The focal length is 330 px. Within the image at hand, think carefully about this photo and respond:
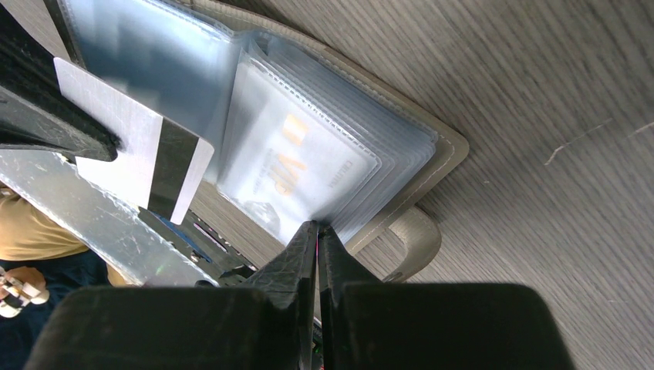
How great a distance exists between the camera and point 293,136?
0.11 m

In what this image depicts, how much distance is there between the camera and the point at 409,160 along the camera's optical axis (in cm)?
10.3

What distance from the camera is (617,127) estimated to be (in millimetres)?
84

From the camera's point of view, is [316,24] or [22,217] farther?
[22,217]

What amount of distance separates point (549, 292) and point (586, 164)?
68 mm

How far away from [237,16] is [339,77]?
3.8cm

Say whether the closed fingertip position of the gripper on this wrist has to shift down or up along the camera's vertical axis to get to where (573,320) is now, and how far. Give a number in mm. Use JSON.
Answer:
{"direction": "down", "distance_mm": 38}

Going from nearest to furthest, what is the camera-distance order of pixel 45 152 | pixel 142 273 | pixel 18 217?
pixel 45 152 < pixel 142 273 < pixel 18 217

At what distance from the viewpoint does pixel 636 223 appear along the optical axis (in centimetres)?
9.8

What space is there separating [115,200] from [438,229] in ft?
1.09

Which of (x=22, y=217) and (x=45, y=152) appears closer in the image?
(x=45, y=152)

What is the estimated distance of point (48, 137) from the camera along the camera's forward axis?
0.403 ft

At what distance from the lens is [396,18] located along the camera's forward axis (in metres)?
0.09

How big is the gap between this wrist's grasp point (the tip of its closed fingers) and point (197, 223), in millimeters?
167

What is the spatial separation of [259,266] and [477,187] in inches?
8.06

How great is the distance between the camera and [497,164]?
10.7 cm

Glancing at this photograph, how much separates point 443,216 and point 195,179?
4.01 inches

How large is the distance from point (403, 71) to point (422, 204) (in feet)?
0.19

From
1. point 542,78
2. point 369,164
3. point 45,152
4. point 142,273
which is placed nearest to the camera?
point 542,78

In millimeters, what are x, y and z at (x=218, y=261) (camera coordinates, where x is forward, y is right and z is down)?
(315, -99, 68)

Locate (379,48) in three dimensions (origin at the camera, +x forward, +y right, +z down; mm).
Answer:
(100, 17, -42)

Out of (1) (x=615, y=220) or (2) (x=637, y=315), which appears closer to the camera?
(1) (x=615, y=220)

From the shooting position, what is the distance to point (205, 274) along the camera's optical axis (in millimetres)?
368

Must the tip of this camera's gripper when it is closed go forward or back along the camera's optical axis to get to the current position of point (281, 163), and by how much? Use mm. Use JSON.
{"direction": "back", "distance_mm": 22}

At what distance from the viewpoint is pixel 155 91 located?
13.1 centimetres

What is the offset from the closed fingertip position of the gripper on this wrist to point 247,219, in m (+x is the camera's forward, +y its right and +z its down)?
(0.079, -0.049, 0.003)

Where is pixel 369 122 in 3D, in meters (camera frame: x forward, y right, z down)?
(0.104, 0.014, -0.021)
